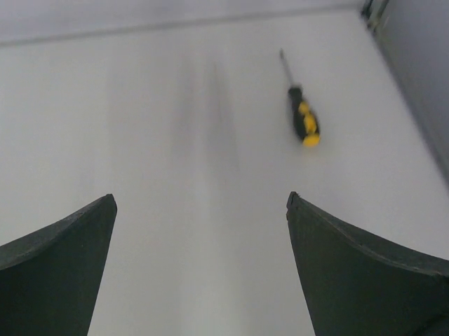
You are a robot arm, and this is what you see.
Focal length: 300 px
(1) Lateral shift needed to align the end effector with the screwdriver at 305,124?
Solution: 109 millimetres to the right.
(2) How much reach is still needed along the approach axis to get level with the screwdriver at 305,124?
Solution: Roughly 155 millimetres.
